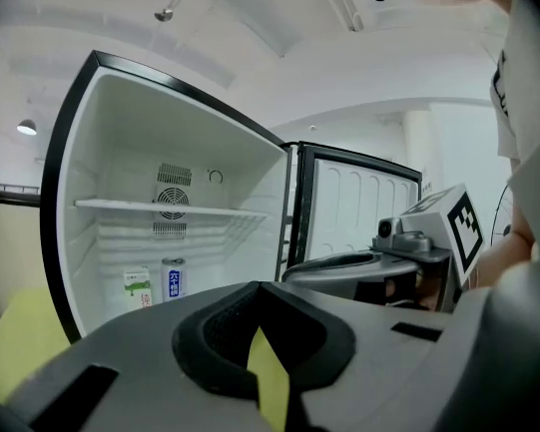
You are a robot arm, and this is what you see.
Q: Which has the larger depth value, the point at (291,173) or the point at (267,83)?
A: The point at (267,83), I'd say.
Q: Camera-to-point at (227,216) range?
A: Close to 0.47 meters.
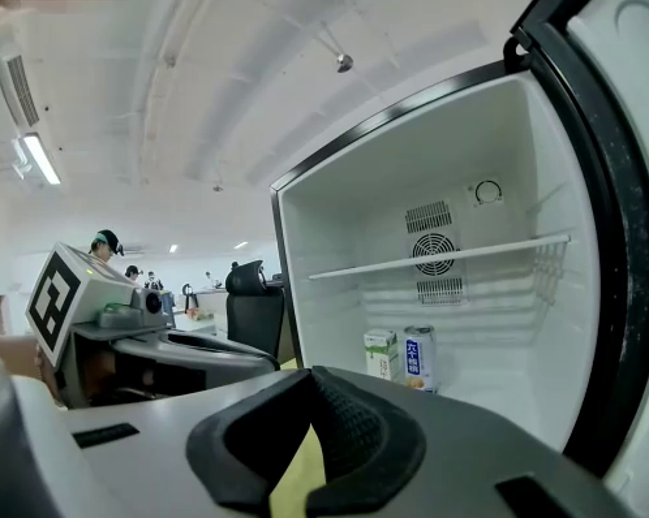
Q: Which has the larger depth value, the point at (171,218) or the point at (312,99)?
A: The point at (171,218), I'd say.
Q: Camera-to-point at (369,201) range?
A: Close to 0.43 meters.
